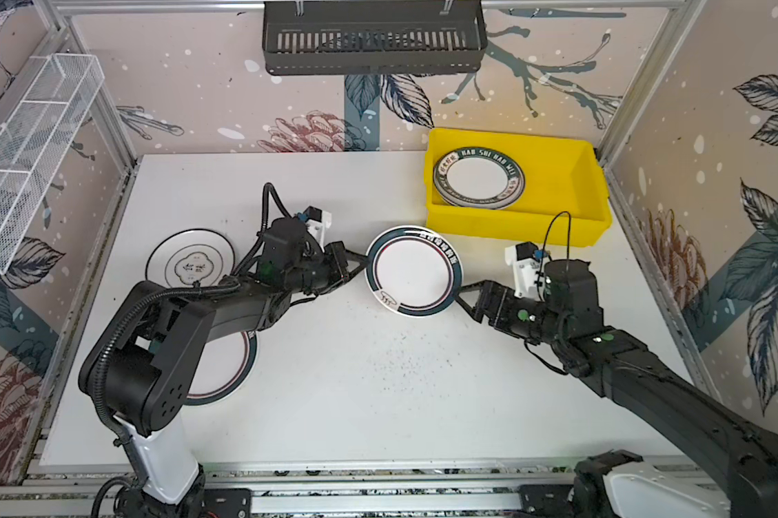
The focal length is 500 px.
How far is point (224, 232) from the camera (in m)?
1.100
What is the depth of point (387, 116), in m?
1.223
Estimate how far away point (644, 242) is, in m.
1.134
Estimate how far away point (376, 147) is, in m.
1.280
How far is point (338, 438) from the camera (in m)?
0.820
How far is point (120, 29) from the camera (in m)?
1.035
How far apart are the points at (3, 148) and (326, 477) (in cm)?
73.0
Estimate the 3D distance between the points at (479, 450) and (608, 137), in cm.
82.5
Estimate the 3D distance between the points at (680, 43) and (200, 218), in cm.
107.7
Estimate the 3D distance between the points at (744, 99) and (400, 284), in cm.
65.3
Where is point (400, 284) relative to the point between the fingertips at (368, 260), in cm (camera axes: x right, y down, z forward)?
5.8, 4.4, 0.0
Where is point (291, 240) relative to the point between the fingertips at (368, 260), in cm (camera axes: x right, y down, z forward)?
-12.5, -5.0, -16.4
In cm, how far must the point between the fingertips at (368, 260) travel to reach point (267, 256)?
22.7
